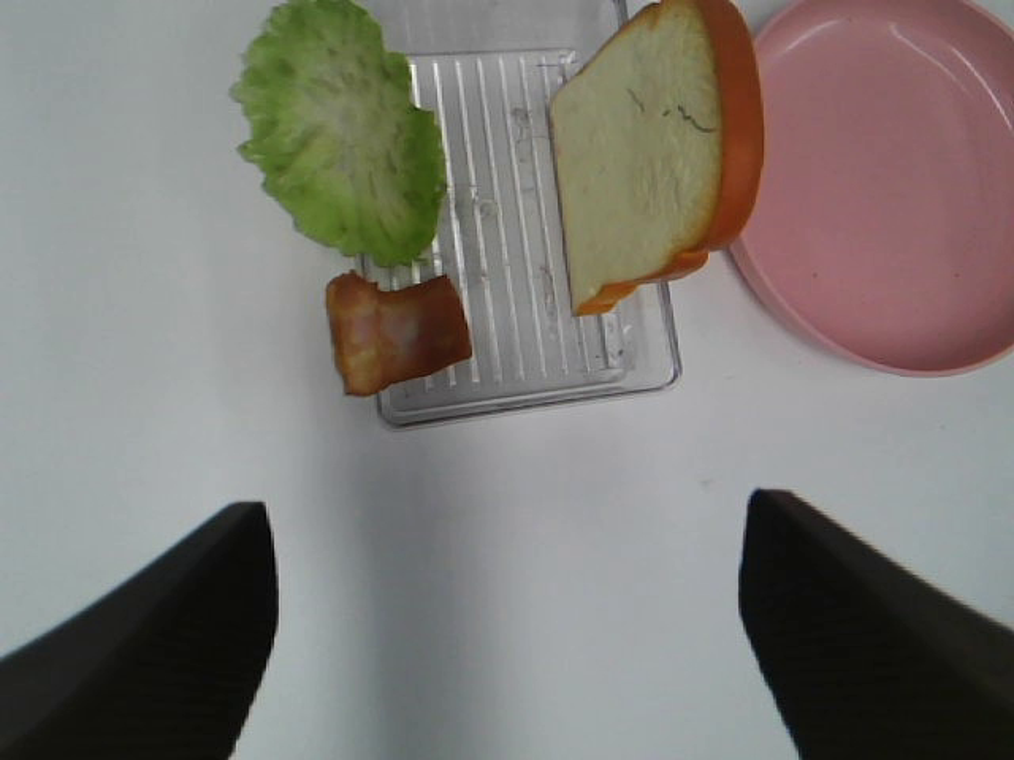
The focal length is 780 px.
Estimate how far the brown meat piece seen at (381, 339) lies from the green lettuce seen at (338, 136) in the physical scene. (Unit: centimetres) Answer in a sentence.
The green lettuce seen at (338, 136) and the brown meat piece seen at (381, 339) are 8.4 cm apart.
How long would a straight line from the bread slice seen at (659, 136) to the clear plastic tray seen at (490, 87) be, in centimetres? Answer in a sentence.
As the crow flies, the bread slice seen at (659, 136) to the clear plastic tray seen at (490, 87) is 12.6 cm.
